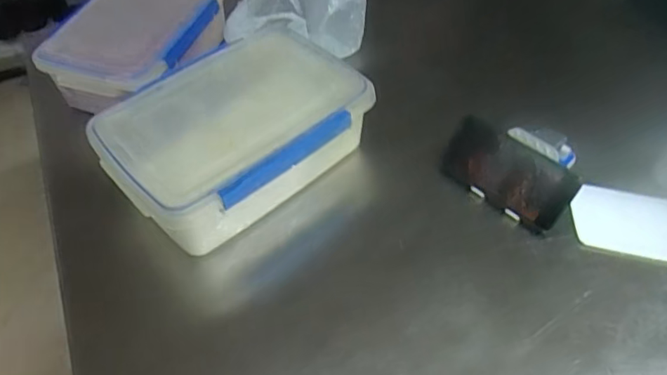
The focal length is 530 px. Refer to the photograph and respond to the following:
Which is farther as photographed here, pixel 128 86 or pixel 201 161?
pixel 128 86

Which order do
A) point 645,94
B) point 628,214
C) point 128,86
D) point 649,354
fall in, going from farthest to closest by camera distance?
point 645,94
point 128,86
point 628,214
point 649,354

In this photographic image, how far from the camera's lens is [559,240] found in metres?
0.616

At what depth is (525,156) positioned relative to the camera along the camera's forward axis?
624mm

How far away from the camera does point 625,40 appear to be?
1.739m

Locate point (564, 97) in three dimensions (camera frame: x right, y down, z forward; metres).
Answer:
(0.821, -0.318, 1.864)

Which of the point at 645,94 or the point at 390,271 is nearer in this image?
the point at 390,271

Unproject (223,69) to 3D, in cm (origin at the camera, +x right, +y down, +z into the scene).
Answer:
(-14.2, -15.2, 67.8)

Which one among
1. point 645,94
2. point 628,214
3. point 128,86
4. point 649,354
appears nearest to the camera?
point 649,354

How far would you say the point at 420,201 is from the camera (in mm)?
676

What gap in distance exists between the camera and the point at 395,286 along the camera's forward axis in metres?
0.607

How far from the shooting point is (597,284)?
1.910ft

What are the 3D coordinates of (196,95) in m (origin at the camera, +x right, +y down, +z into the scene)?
(-0.172, -0.116, 0.658)

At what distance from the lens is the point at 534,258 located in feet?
1.981

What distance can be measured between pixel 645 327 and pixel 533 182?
0.621 feet

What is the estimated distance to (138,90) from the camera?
65.7 centimetres

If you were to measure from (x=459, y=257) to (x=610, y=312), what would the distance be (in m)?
0.166

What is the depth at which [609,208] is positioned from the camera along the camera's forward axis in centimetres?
62.3

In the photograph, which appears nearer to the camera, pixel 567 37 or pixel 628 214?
pixel 628 214

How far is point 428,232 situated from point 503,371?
0.184m

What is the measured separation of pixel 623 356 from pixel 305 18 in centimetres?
64.4

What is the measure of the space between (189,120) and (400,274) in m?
0.316

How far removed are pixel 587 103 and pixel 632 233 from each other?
135.3 centimetres
